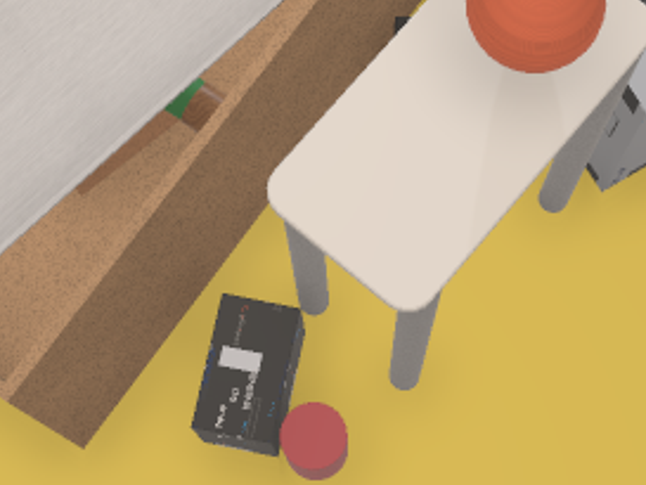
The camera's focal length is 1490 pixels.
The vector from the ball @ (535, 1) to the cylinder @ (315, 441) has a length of 0.35 meters.
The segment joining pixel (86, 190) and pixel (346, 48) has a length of 0.21 meters.
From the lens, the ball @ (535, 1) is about 0.67 meters away.
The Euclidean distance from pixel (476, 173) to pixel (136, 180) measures 0.37 meters.
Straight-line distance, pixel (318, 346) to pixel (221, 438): 0.10 meters.
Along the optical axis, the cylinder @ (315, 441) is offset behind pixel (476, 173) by 0.19 meters.
